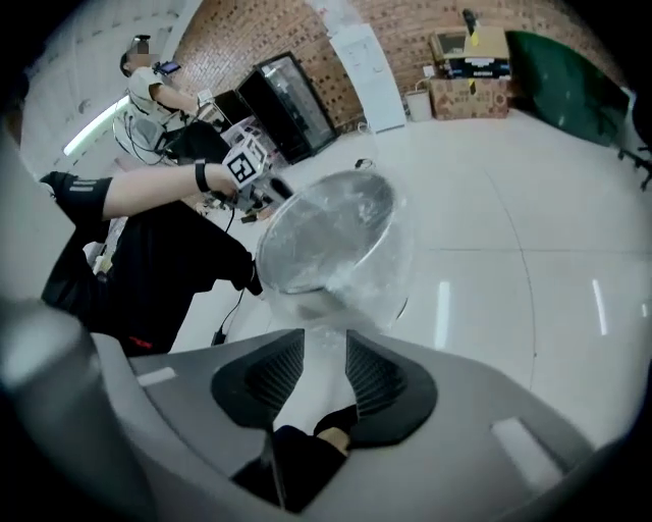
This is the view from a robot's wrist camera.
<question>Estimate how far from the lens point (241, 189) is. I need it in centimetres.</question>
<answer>That's 30.6 cm.</answer>
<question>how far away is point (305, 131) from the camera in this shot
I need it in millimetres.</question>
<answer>It's roughly 1316 mm from the lens.</answer>
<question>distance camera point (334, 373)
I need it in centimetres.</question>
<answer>Close to 36.1 cm.</answer>
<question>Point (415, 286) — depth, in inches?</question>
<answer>It's about 15.3 in away.</answer>
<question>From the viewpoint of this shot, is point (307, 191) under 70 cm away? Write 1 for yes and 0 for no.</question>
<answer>1</answer>
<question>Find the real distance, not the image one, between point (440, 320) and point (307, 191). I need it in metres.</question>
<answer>0.444 m or so.</answer>
